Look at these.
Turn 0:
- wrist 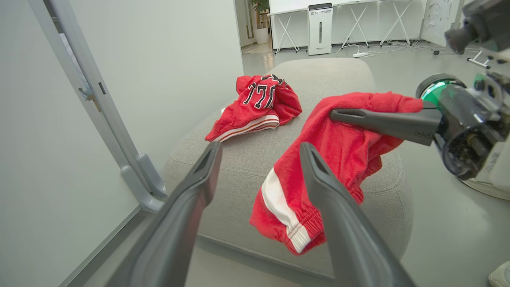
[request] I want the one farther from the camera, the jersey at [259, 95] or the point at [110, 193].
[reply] the point at [110, 193]
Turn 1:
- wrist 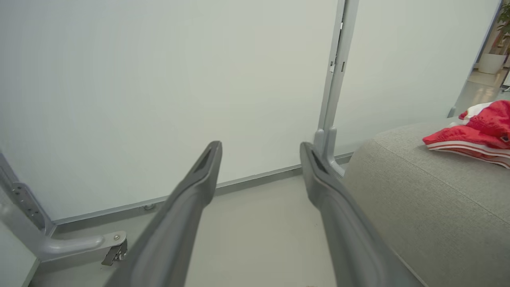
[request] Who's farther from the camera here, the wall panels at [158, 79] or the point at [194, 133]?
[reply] the point at [194, 133]
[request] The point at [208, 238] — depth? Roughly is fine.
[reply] 0.59 m
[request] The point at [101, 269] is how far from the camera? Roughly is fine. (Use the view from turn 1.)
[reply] 0.50 m
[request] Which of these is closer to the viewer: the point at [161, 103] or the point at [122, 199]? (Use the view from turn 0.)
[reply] the point at [122, 199]
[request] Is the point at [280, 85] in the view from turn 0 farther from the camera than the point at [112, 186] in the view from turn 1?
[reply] no
